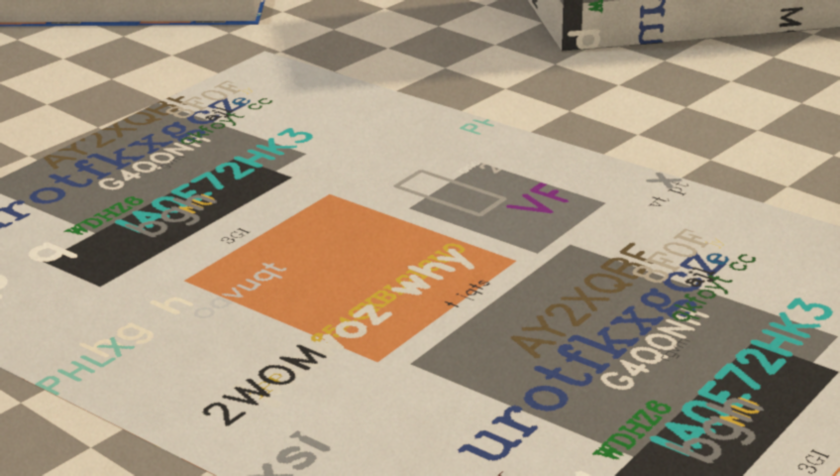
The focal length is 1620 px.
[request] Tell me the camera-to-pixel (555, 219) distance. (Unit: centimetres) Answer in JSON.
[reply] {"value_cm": 51.9}
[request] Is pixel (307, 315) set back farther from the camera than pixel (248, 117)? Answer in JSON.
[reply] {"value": false}
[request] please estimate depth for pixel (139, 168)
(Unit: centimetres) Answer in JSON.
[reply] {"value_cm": 55.5}
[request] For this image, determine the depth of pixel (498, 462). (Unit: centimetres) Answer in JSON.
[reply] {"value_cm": 40.9}
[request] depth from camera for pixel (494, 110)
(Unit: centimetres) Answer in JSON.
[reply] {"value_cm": 59.2}
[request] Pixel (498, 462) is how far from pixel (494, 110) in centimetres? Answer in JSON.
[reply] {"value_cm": 21.0}
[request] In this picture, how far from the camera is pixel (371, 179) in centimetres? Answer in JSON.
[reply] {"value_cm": 54.5}
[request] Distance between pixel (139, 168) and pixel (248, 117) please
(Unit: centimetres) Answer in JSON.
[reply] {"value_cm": 5.2}
